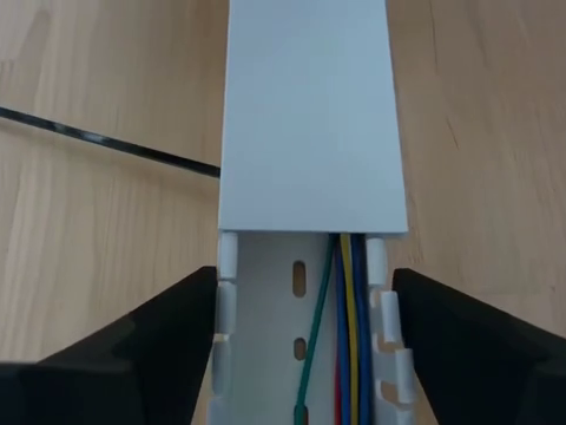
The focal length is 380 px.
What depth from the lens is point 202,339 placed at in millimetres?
87

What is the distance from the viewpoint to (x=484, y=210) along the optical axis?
149 millimetres

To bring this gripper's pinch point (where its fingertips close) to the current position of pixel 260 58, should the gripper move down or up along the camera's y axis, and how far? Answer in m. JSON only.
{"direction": "up", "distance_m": 0.062}

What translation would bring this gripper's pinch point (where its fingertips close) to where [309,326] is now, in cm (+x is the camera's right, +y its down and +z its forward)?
(0.0, 1.5, 0.7)

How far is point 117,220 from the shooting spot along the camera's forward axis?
6.24 inches

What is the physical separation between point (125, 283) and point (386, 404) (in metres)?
0.105

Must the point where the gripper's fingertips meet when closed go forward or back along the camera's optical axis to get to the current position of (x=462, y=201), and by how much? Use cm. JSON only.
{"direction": "forward", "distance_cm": 4.1}

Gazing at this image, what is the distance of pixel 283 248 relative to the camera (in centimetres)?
12.0

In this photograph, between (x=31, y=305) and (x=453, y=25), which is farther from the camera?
(x=453, y=25)

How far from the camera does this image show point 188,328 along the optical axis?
0.256ft

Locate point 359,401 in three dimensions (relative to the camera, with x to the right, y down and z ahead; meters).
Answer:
(0.021, 0.052, 0.105)

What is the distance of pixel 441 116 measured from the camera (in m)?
0.163

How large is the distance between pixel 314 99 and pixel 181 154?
82 mm

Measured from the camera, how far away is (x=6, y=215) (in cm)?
16.3

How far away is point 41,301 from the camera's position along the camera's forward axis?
0.150 metres

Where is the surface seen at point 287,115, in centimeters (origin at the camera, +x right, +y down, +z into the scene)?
(0.1, -2.6, 10.2)

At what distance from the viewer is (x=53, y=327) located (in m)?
0.147

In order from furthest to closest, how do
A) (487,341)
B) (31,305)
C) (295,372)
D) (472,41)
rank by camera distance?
(472,41) → (31,305) → (295,372) → (487,341)

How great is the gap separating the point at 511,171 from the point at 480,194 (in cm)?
1.6

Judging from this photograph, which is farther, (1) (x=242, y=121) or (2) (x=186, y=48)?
(2) (x=186, y=48)

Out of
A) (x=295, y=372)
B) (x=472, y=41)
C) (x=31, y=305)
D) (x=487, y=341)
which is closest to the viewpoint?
(x=487, y=341)

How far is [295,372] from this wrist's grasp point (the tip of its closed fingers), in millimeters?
29

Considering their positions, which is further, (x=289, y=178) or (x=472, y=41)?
(x=472, y=41)

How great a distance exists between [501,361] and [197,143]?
0.454 ft

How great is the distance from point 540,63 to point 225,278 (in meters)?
0.167

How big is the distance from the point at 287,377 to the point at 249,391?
12 mm

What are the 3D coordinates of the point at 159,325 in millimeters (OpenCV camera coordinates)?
(-23, 21, 69)
